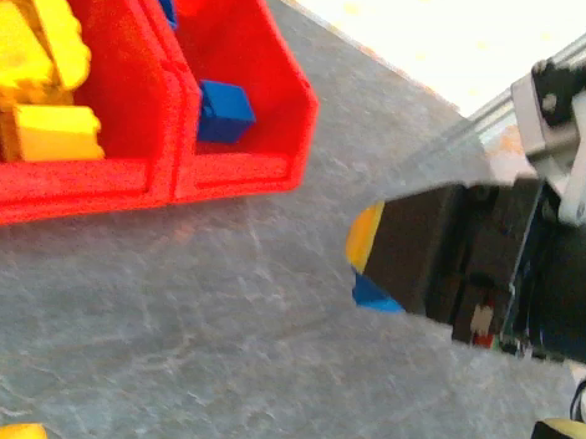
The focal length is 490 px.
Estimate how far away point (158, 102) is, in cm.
26.9
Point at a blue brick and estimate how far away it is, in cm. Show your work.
Position in the image: (227, 112)
Endpoints: (225, 142), (228, 85)
Size in pixels = sqrt((228 - 225)^2 + (142 - 85)^2) = 57 px
Physical size: about 4.2 cm
Distance = focal length * physical size / size in pixels = 490 * 4.2 / 57 = 36.1 cm
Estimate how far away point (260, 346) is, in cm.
32.7
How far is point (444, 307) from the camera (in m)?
0.20
